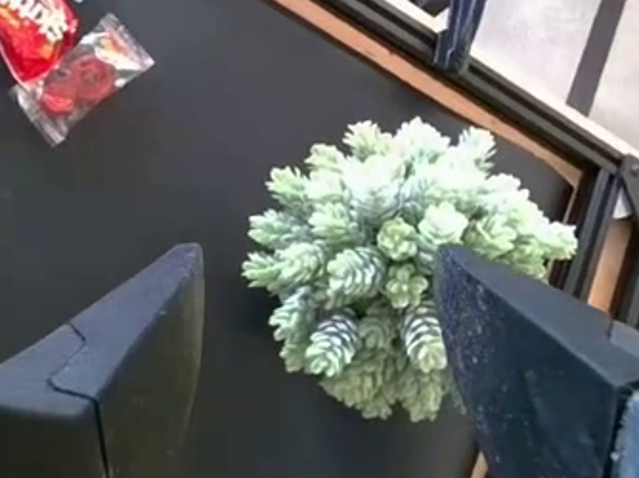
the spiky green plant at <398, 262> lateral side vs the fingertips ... Right
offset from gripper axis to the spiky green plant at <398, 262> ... 4.5 cm right / 8.0 cm down
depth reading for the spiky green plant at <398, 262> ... 27.0 cm
